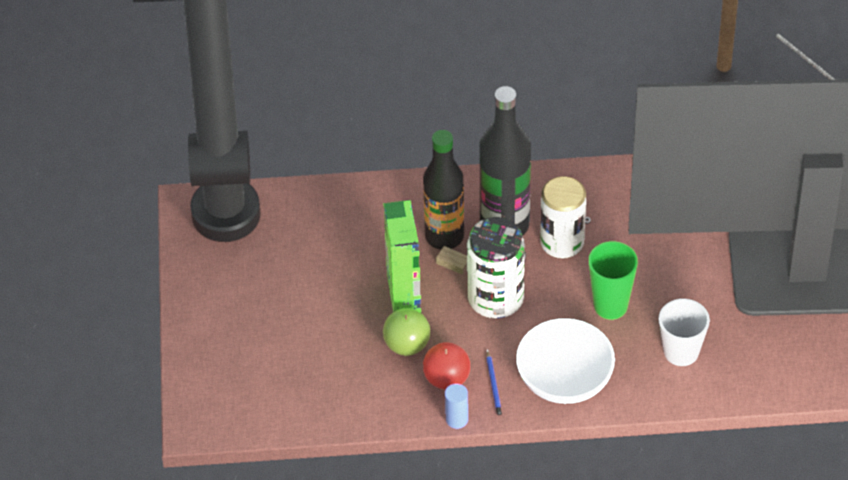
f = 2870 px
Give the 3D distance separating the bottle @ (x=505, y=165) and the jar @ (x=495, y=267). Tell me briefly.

They're about 0.16m apart.

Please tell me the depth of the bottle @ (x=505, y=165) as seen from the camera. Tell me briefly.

The bottle @ (x=505, y=165) sits about 4.19m away.

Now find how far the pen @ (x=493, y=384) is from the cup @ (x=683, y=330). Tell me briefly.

Around 0.29m.

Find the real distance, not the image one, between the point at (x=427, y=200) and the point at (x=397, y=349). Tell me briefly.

Best guess: 0.23m.

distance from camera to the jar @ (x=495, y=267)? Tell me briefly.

It's about 4.14m away.

